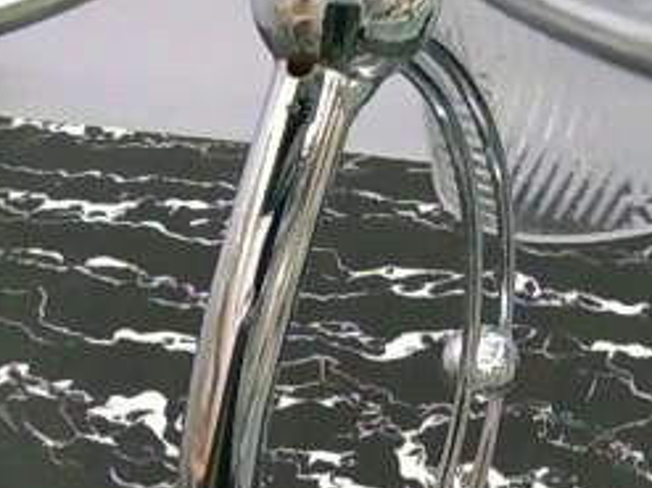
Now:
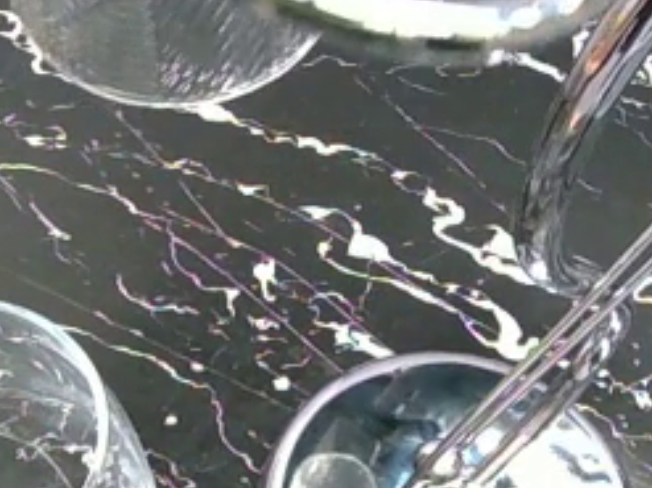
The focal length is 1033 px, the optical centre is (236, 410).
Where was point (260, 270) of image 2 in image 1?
out of view
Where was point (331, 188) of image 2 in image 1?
out of view
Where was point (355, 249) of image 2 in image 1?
out of view
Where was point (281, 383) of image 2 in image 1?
out of view
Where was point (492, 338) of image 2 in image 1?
out of view
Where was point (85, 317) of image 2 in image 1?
out of view
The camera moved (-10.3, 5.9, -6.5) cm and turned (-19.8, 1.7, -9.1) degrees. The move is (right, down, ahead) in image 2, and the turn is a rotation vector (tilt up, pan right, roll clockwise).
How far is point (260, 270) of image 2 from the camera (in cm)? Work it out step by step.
Match in image 1: out of view, so can't triangulate
Depth ~ 45.7 cm
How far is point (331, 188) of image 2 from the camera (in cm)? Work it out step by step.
Match in image 1: out of view, so can't triangulate
Depth ~ 47.9 cm
